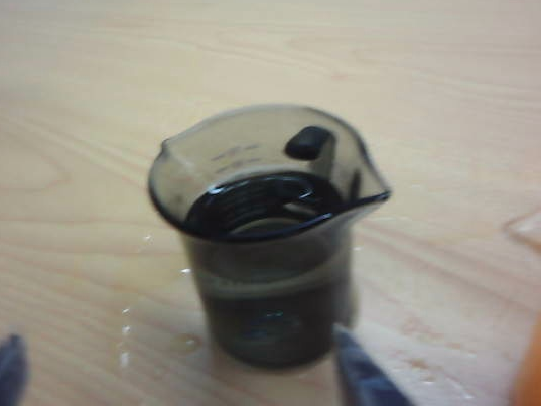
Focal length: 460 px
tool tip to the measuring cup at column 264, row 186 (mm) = 67
